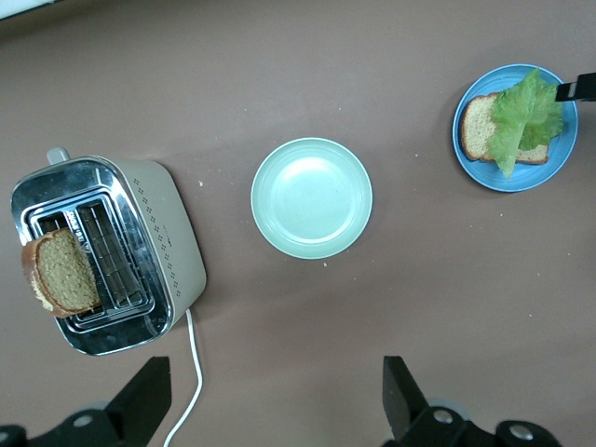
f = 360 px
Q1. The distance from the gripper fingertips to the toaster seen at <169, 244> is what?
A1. The Euclidean distance from the gripper fingertips to the toaster is 14.8 in.

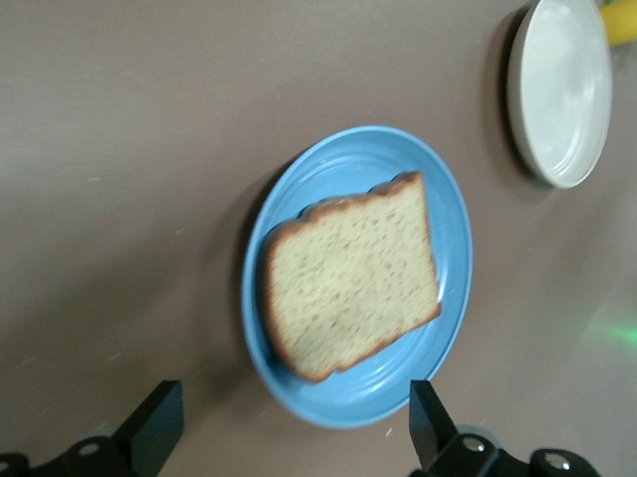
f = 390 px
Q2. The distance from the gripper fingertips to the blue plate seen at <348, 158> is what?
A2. The Euclidean distance from the gripper fingertips to the blue plate seen at <348, 158> is 5.9 in.

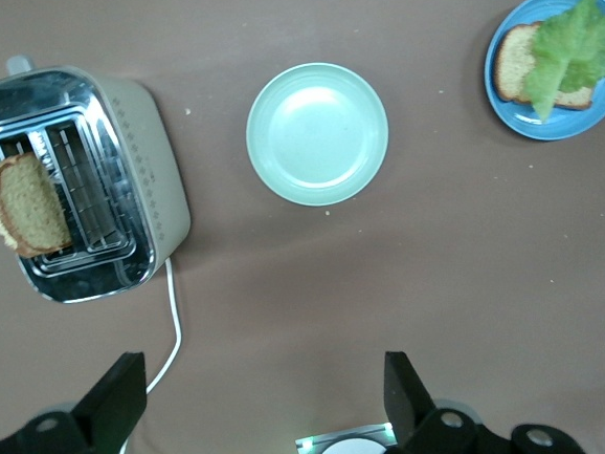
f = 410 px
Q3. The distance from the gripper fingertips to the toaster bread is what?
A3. The Euclidean distance from the gripper fingertips to the toaster bread is 14.4 in.

